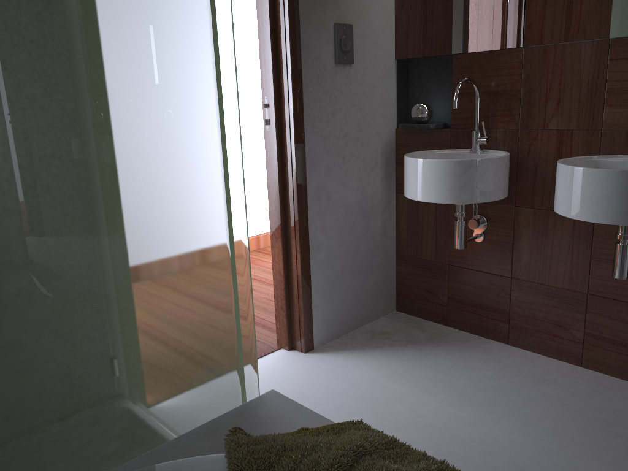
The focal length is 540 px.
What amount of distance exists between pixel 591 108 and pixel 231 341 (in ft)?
5.29

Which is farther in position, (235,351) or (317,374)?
(317,374)

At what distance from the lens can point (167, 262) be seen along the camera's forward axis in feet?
3.43

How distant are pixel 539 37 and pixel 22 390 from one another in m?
2.06

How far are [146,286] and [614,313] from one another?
182 cm

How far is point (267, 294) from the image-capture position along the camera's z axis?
320 cm

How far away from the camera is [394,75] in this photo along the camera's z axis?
2.59 metres

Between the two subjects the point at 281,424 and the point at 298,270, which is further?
the point at 298,270

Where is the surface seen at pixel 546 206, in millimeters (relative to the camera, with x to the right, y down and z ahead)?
(939, -115, 2194)

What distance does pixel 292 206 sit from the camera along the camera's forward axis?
7.54 ft

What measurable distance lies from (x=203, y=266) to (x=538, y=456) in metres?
1.26

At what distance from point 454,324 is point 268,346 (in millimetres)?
903

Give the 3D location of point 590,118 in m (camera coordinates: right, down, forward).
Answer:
(1.02, -0.43, 2.01)

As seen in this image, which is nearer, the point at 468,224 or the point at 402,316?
the point at 468,224

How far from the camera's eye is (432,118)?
8.62 feet

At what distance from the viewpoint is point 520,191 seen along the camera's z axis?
226 centimetres

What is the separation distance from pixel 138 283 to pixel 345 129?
1.58 metres

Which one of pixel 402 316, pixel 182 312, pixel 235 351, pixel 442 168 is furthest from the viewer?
pixel 402 316

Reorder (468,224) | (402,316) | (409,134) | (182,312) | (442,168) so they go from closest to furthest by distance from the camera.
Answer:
1. (182,312)
2. (442,168)
3. (468,224)
4. (409,134)
5. (402,316)

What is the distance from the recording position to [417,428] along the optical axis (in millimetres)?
1856

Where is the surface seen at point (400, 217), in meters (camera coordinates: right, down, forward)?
(0.43, -0.09, 2.74)

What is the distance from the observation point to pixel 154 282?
103 centimetres

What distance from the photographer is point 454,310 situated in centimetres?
262
